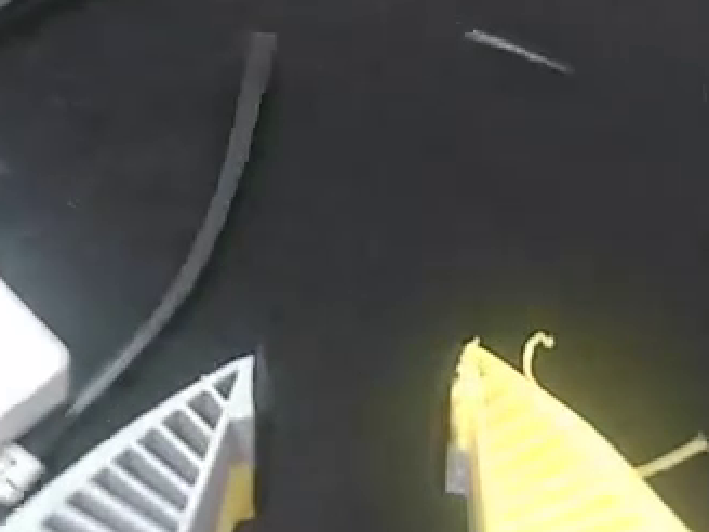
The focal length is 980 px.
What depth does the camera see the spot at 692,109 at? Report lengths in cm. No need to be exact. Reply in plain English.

The camera is 30 centimeters from the spot at 692,109.

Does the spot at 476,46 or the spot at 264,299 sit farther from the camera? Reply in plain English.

The spot at 476,46 is further.

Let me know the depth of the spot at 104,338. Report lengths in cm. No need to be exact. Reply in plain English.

Estimated at 22 centimeters.

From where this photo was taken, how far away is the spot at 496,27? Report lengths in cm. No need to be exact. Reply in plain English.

Estimated at 30 centimeters.

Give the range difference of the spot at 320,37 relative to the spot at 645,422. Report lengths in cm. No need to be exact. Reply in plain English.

4 centimeters more distance.

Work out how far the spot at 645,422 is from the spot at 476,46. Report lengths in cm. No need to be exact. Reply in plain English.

Approximately 12 centimeters.

